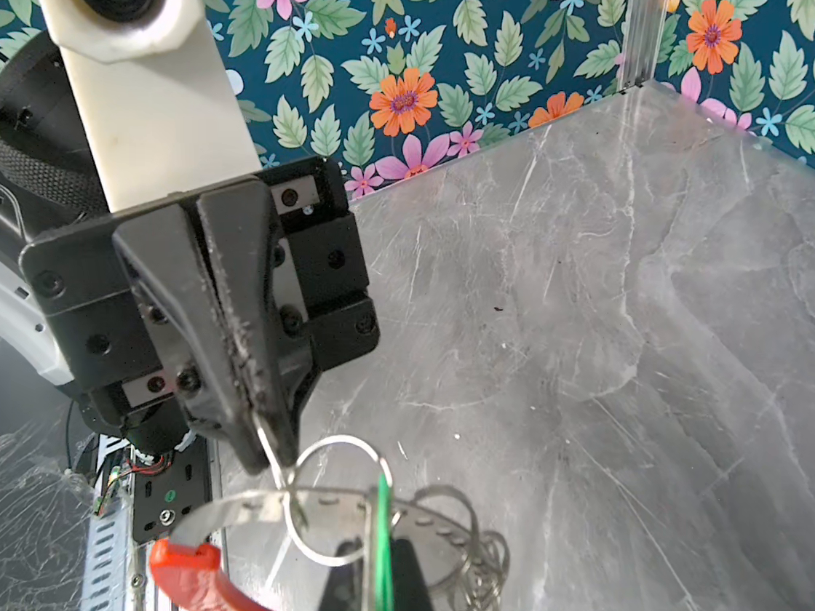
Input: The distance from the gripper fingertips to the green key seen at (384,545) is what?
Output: 0.013 m
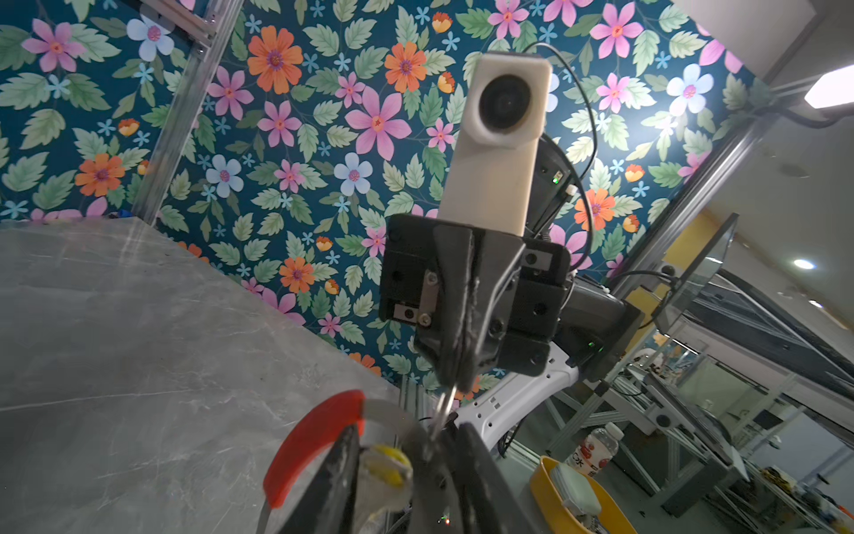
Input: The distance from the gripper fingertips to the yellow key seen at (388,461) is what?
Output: 0.017 m
